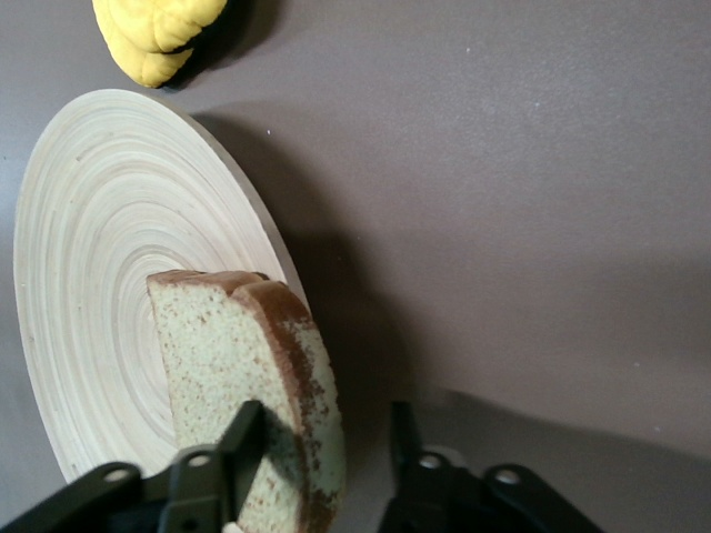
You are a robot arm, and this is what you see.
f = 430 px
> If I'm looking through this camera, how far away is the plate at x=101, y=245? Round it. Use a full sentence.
Measured from the camera, the plate at x=101, y=245 is 11 in away.
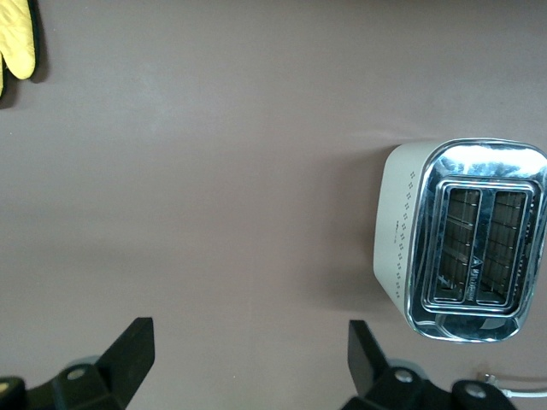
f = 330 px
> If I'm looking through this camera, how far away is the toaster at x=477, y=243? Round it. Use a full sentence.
Measured from the camera, the toaster at x=477, y=243 is 15 in away.
